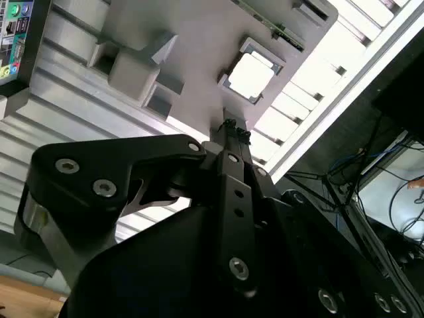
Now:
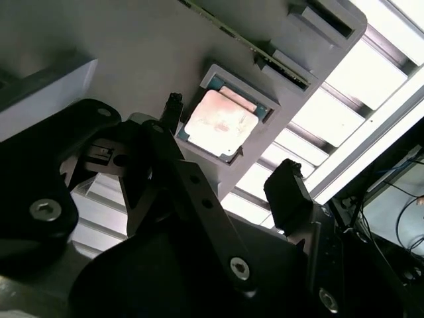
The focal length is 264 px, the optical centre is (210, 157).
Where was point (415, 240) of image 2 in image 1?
[407, 223]
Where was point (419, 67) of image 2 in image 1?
[371, 41]
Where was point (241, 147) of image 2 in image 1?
[262, 92]
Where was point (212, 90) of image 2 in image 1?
[247, 53]
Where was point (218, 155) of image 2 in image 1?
[248, 97]
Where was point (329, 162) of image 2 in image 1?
[319, 107]
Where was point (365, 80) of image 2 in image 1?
[340, 49]
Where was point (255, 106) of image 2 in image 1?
[272, 64]
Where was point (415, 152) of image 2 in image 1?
[403, 136]
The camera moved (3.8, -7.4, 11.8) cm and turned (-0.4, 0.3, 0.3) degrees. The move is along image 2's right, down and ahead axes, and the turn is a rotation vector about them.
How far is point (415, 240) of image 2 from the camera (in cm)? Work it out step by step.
In image 1: (407, 223)
Lens distortion: small
Corrected for the turn = (407, 223) rotated by (0.4, -0.3, -0.3) degrees = (405, 220)
Parallax in y = 220 - 240 = -20 px
Pixels from centre = 220 - 157 = 63 px
Depth = (focal length × move down - pixels from centre × move ahead) / parallax = (264 × (-7.4) - 63 × 11.8) / (-20) = (-1953.6 - 743.4) / (-20) = -2697 / (-20) = 134.8 cm
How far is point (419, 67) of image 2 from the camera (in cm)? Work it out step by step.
In image 1: (371, 41)
Lens distortion: small
Corrected for the turn = (371, 41) rotated by (0.4, -0.3, -0.3) degrees = (369, 38)
Parallax in x = 369 - 419 = -50 px
Pixels from centre = 369 - 210 = 159 px
Depth = (focal length × move right - pixels from centre × move ahead) / parallax = (264 × 3.8 - 159 × 11.8) / (-50) = (1003.2 - 1876.2) / (-50) = -873 / (-50) = 17.5 cm
